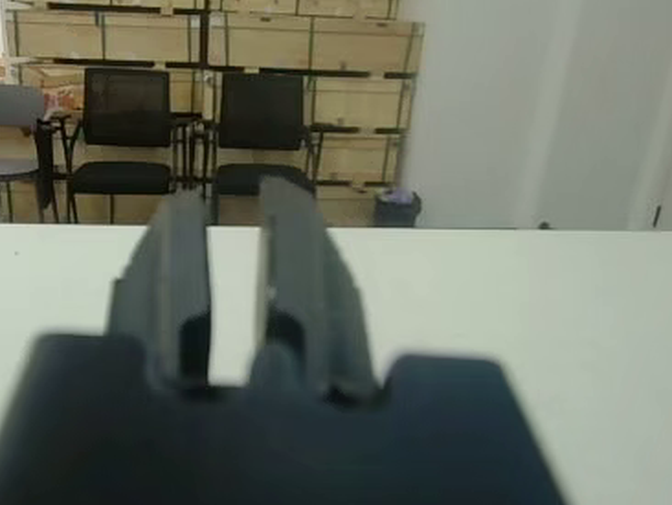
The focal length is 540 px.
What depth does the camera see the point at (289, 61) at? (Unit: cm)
237.9 cm.
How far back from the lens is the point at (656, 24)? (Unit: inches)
81.5 in.
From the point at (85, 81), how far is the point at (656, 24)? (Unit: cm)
211.9 cm.
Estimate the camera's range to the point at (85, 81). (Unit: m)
2.112 m.
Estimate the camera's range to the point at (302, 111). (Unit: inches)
92.4 in.
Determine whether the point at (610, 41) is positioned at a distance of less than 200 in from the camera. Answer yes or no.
Yes.
